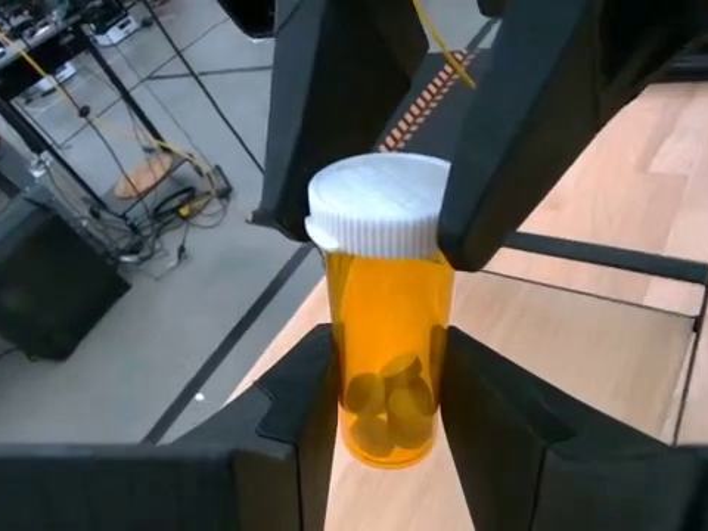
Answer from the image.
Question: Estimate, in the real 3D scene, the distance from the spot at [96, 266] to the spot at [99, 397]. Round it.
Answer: Around 0.6 meters, point to point.

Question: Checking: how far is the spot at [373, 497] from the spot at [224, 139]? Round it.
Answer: Just about 3.1 meters.

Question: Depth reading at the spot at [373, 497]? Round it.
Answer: I'd say 0.2 meters.

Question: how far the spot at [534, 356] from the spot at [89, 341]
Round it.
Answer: Estimated: 2.3 meters.

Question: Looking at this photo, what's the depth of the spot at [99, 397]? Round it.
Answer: 1.8 meters, roughly.

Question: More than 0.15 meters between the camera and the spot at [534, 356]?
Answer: yes

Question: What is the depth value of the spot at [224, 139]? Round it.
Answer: It's roughly 3.0 meters from the lens.

